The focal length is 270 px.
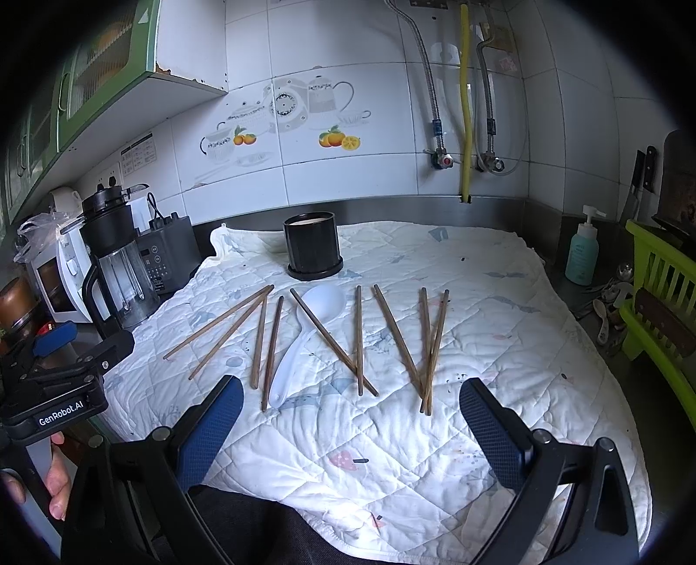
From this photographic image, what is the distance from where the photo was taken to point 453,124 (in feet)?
1.718

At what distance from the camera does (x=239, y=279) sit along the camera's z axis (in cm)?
55.0

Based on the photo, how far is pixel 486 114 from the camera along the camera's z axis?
1.562ft

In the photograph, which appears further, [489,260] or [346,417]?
[489,260]

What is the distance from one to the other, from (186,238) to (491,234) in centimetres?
77.9

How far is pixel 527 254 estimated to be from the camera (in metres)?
0.477

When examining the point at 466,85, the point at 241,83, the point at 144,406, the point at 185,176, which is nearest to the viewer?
the point at 144,406

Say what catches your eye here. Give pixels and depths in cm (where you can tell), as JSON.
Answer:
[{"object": "chopsticks", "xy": [359, 339], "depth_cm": 33.2}, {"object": "white spoon", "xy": [305, 335], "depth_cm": 35.6}, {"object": "black holder", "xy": [312, 250], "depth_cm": 48.5}, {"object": "white quilted cloth", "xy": [479, 330], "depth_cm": 32.1}, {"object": "soap bottle", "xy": [581, 252]}]

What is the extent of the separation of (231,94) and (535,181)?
843 mm

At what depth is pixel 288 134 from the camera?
1.847 feet

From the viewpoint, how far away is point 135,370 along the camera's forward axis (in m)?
0.307

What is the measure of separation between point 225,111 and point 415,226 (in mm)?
594

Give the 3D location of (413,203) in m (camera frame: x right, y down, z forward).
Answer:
(0.157, -0.236, 0.614)

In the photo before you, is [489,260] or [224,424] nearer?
[224,424]

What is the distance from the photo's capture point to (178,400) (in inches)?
10.33

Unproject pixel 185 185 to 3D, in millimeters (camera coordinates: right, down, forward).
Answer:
(-485, -338, 625)

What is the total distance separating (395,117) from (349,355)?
1.847ft

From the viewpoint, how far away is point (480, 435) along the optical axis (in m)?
0.084
